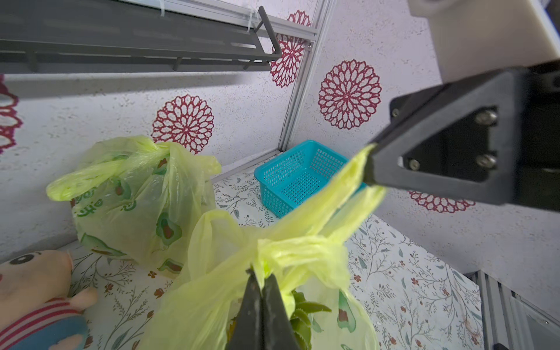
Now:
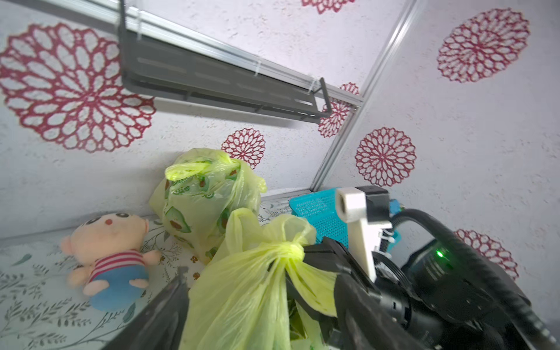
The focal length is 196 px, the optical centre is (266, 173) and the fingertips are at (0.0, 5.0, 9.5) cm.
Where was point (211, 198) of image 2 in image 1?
[133, 209]
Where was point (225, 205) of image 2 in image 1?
[159, 210]
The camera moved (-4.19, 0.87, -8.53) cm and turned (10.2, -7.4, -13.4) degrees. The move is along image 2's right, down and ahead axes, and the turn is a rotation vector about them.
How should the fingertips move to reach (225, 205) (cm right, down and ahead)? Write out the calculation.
Same point in image 1: (159, 210)
Lens distortion: small
Without the rotation = (159, 210) rotated by (-10.2, 7.4, 13.4) degrees = (177, 221)
Shift in x = 177 − 225 = -48 px
Pixels from centre = 177 − 266 = -89 px
Depth = (focal length × move right − pixels from centre × move ahead) / shift = (196 × (-4.19) − (-89) × (-8.53)) / (-48) = (-821.24 − 759.17) / (-48) = -1580.41 / (-48) = 32.9 cm
Right of the camera ≈ -7.0 cm
Down from the camera ≈ 5.0 cm
From the fingertips = (right, down, depth) − fingertips = (-7.0, 5.0, 32.9) − (0.0, 5.0, 9.5) = (-7.0, 0.0, 23.4) cm
Between the fingers? no
